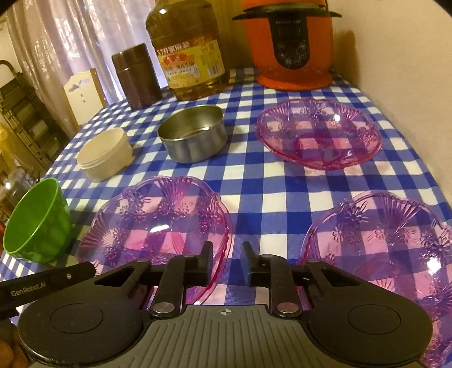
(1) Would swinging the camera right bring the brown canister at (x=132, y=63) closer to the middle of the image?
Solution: No
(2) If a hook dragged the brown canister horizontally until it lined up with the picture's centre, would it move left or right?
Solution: Right
